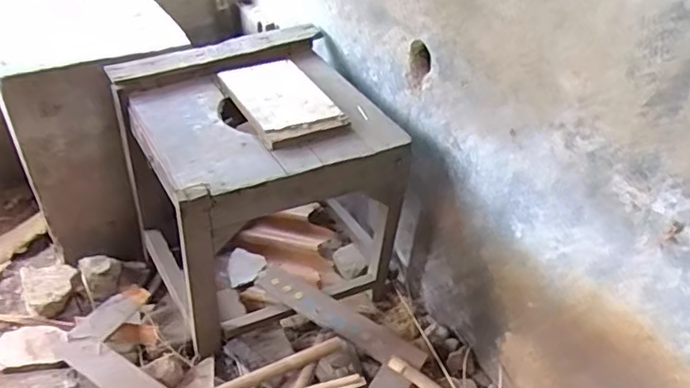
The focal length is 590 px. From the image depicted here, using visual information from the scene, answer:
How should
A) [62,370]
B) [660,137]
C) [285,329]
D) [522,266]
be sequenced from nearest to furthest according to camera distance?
[660,137] < [522,266] < [62,370] < [285,329]

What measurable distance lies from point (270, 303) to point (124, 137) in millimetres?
456

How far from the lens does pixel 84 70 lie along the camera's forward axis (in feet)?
3.60

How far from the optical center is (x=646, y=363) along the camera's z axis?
847mm

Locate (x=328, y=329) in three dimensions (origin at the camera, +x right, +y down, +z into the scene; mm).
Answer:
(-32, 272, 1182)

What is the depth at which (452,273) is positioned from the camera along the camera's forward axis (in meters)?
1.18

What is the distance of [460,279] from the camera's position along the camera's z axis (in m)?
1.17

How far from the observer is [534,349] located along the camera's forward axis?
1047mm

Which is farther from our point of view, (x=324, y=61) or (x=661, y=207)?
(x=324, y=61)

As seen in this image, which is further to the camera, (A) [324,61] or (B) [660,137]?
(A) [324,61]

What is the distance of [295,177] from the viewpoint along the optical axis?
0.97 metres

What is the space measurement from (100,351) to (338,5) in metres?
0.85

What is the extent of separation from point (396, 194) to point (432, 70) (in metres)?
0.24

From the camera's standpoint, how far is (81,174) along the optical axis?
128.7cm

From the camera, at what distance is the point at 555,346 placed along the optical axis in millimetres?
996

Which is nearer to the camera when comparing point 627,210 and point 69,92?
point 627,210

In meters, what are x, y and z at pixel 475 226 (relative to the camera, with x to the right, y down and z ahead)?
(0.240, 0.060, 1.082)

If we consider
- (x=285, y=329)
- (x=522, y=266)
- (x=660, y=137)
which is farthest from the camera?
(x=285, y=329)

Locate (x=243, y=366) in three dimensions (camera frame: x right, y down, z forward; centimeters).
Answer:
(-19.4, 32.8, 112.6)

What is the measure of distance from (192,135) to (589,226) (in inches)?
26.40

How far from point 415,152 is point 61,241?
831 millimetres

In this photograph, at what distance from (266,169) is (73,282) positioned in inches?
21.24

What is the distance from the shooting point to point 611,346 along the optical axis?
896mm
